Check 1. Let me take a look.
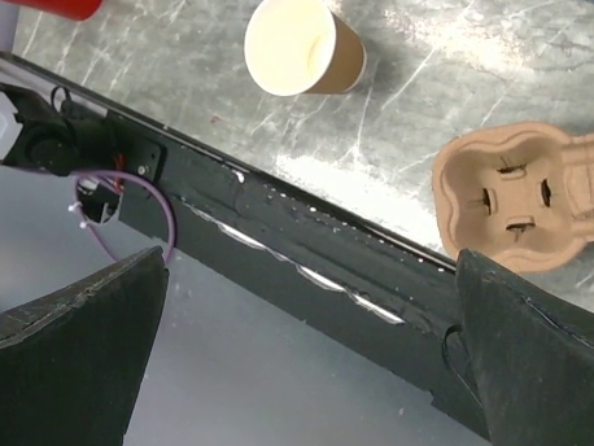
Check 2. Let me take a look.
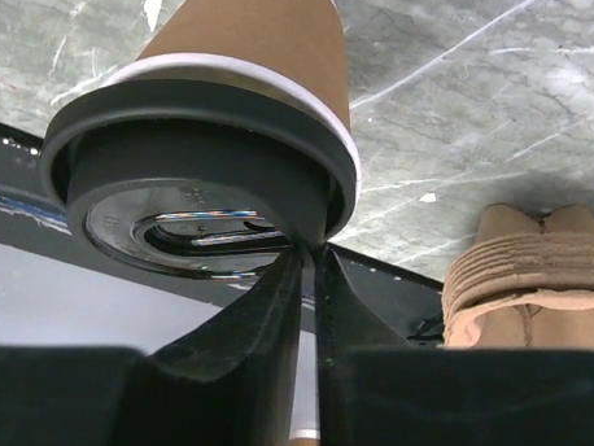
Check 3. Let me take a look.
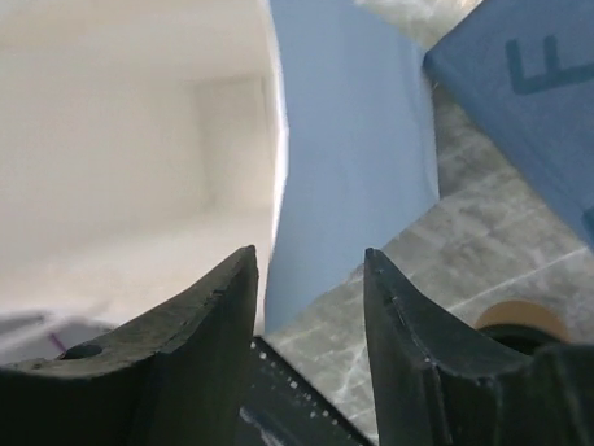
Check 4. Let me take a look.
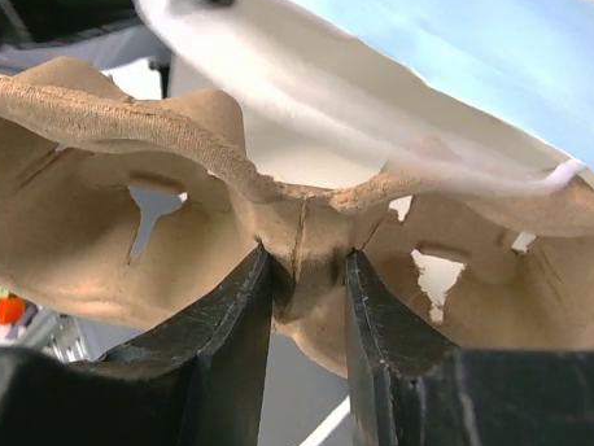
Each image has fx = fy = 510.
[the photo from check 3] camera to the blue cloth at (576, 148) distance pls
About 329 millimeters from the camera.

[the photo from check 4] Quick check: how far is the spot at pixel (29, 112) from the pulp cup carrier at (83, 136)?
About 13 millimeters apart.

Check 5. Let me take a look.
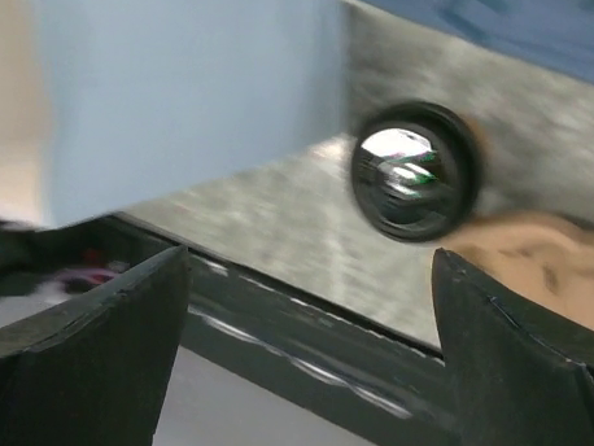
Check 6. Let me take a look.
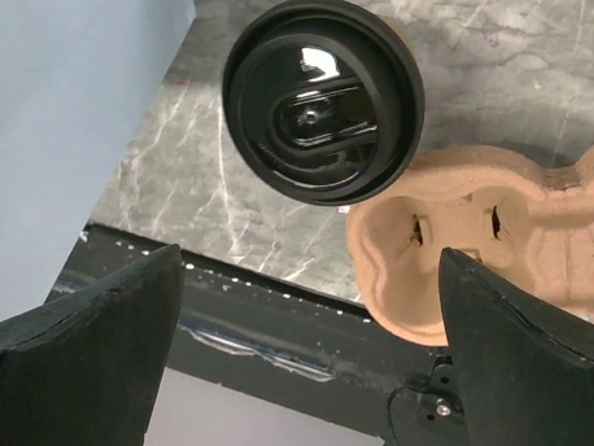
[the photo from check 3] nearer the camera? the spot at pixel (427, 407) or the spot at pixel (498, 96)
The spot at pixel (427, 407).

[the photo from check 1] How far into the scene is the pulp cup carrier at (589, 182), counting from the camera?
321 millimeters.

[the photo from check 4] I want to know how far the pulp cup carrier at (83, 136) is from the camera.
It's roughly 114 millimeters from the lens.

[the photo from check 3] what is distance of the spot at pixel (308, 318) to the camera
Its depth is about 455 millimeters.

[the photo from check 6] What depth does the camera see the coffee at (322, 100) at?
Looks like 198 millimeters.

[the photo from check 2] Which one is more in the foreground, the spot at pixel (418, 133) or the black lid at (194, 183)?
I'd say the black lid at (194, 183).

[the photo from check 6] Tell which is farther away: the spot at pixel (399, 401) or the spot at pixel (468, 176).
The spot at pixel (399, 401) sits farther back.

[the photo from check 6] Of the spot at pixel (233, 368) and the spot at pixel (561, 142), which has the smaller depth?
I'd say the spot at pixel (561, 142).

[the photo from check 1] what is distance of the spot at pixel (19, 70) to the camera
Maybe 765 millimeters.

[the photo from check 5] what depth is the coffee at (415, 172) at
Maybe 291 millimeters.

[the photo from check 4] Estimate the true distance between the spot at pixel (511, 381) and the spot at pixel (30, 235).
173 millimeters

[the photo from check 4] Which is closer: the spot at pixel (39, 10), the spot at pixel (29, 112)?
The closer one is the spot at pixel (29, 112).

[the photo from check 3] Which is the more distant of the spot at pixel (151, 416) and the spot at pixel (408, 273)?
The more distant is the spot at pixel (408, 273).

